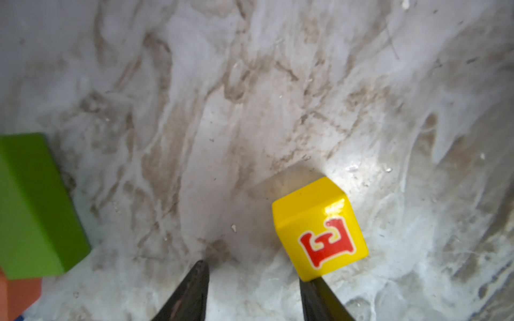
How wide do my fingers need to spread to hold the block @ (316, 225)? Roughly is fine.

~29 mm

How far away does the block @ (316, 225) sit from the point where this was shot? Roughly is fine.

~69 mm

